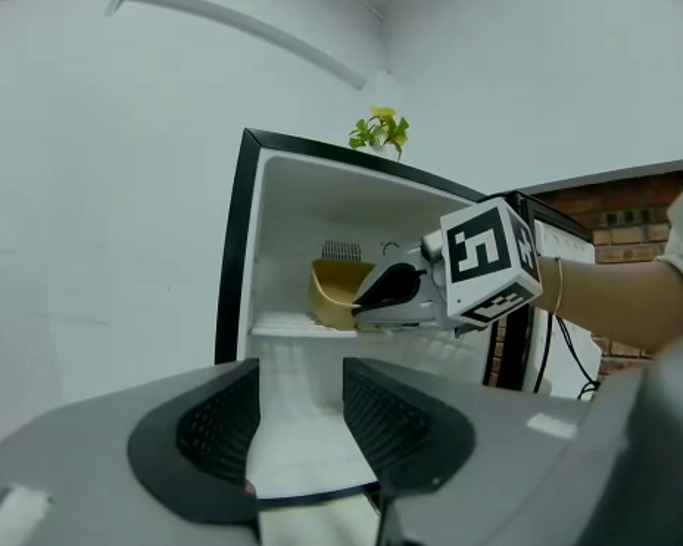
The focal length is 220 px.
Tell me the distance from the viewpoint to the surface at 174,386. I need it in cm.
roughly 6.5 cm

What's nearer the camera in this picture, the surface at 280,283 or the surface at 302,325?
the surface at 302,325

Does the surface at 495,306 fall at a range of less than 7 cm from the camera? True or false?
false

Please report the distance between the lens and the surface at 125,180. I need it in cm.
roughly 42.4 cm

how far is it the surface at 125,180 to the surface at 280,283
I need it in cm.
roughly 57.4 cm

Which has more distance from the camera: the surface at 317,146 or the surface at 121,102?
the surface at 121,102

